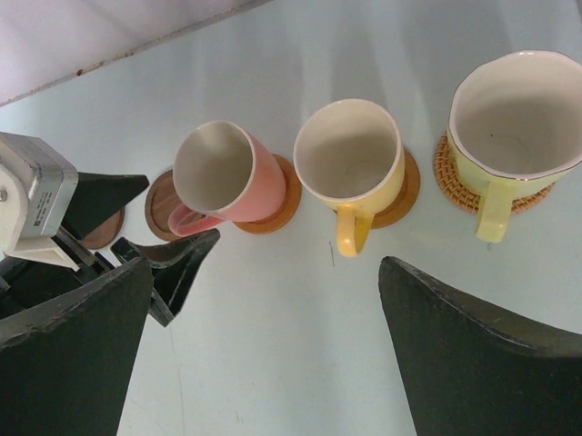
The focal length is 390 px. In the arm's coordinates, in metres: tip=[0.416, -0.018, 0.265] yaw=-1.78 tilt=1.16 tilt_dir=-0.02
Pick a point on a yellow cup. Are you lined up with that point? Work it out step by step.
Yellow cup: pixel (349, 161)
Going straight down, the gripper lands at: (371, 294)
Error right in the image ≈ -0.006 m
Error up in the image ≈ 0.120 m
Image right, in the arm's axes = (cos(yaw), sin(yaw)) = (cos(-1.78), sin(-1.78)) = (-0.208, -0.978)
Image up, in the arm's axes = (-sin(yaw), cos(yaw)) = (0.978, -0.208)
Move = error right · image right + error up · image up = -0.006 · (-0.208, -0.978) + 0.120 · (0.978, -0.208) = (0.119, -0.019) m
Target = tip + move = (0.416, -0.018) + (0.119, -0.019) = (0.535, -0.037) m
Distance to move = √(0.119² + (-0.019)²) = 0.121 m
Lined up (within 0.02 m)? 0.121 ≥ 0.02, so no
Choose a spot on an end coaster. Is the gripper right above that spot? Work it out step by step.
End coaster: pixel (162, 200)
Going straight down, the gripper lands at: (371, 294)
Error right in the image ≈ -0.242 m
Error up in the image ≈ 0.118 m
Image right, in the arm's axes = (cos(yaw), sin(yaw)) = (cos(-1.78), sin(-1.78)) = (-0.208, -0.978)
Image up, in the arm's axes = (-sin(yaw), cos(yaw)) = (0.978, -0.208)
Move = error right · image right + error up · image up = -0.242 · (-0.208, -0.978) + 0.118 · (0.978, -0.208) = (0.166, 0.212) m
Target = tip + move = (0.416, -0.018) + (0.166, 0.212) = (0.582, 0.194) m
Distance to move = √(0.166² + 0.212²) = 0.269 m
Lined up (within 0.02 m)? 0.269 ≥ 0.02, so no
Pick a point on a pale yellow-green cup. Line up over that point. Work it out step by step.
Pale yellow-green cup: pixel (528, 111)
Going straight down, the gripper lands at: (371, 294)
Error right in the image ≈ 0.133 m
Error up in the image ≈ 0.125 m
Image right, in the arm's axes = (cos(yaw), sin(yaw)) = (cos(-1.78), sin(-1.78)) = (-0.208, -0.978)
Image up, in the arm's axes = (-sin(yaw), cos(yaw)) = (0.978, -0.208)
Move = error right · image right + error up · image up = 0.133 · (-0.208, -0.978) + 0.125 · (0.978, -0.208) = (0.095, -0.156) m
Target = tip + move = (0.416, -0.018) + (0.095, -0.156) = (0.511, -0.174) m
Distance to move = √(0.095² + (-0.156)²) = 0.183 m
Already lined up (within 0.02 m)? 0.183 ≥ 0.02, so no
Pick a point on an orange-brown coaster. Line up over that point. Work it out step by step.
Orange-brown coaster: pixel (462, 197)
Going straight down, the gripper lands at: (371, 294)
Error right in the image ≈ 0.087 m
Error up in the image ≈ 0.083 m
Image right, in the arm's axes = (cos(yaw), sin(yaw)) = (cos(-1.78), sin(-1.78)) = (-0.208, -0.978)
Image up, in the arm's axes = (-sin(yaw), cos(yaw)) = (0.978, -0.208)
Move = error right · image right + error up · image up = 0.087 · (-0.208, -0.978) + 0.083 · (0.978, -0.208) = (0.063, -0.102) m
Target = tip + move = (0.416, -0.018) + (0.063, -0.102) = (0.479, -0.120) m
Distance to move = √(0.063² + (-0.102)²) = 0.120 m
Already lined up (within 0.02 m)? 0.120 ≥ 0.02, so no
